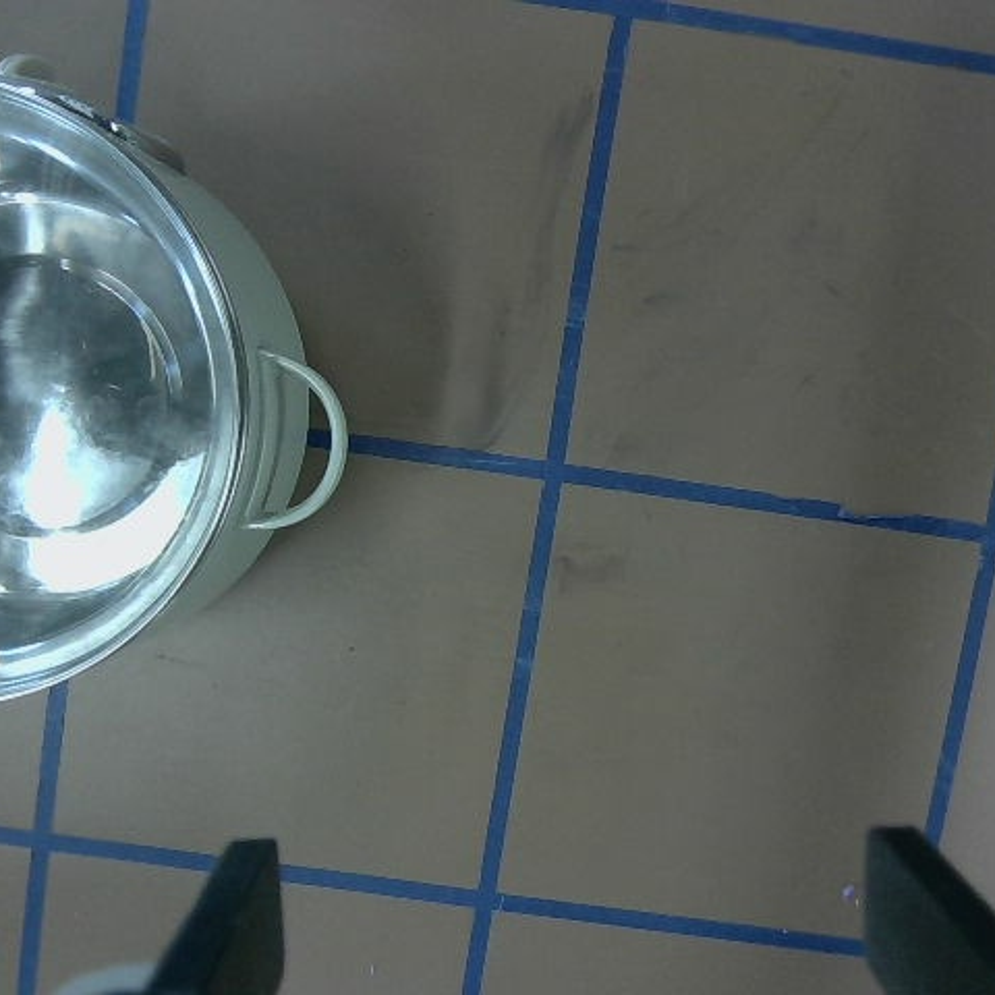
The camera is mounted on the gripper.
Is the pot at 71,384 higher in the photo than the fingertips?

Yes.

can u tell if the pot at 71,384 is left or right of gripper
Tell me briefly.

Left, no doubt.

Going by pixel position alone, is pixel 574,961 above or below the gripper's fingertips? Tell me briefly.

In the camera image, pixel 574,961 is below the gripper's fingertips.

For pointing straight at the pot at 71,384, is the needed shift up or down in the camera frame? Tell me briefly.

Up, as the camera sees it.

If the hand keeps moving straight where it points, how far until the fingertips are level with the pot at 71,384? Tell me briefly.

Roughly 21.7 cm.

